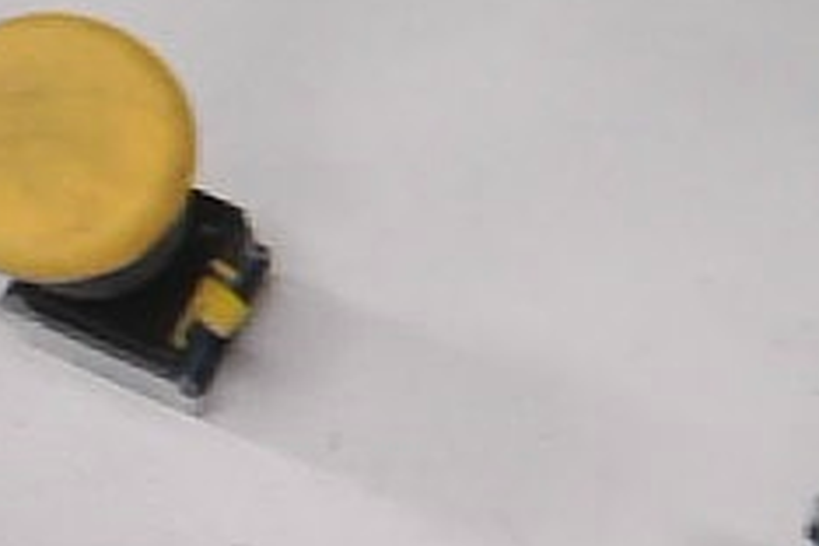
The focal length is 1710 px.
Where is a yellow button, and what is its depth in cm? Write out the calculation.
Position in the image: (54, 138)
Opposite edges: (50, 15), (50, 281)
Apparent size = 281 - 15 = 266 px
Real size ≈ 3.7 cm
Depth = focal length · real size / apparent size = 1710 · 3.7 / 266 = 23.8 cm
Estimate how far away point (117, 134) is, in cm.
23.1
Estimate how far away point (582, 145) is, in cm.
31.4
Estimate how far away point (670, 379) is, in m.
0.302
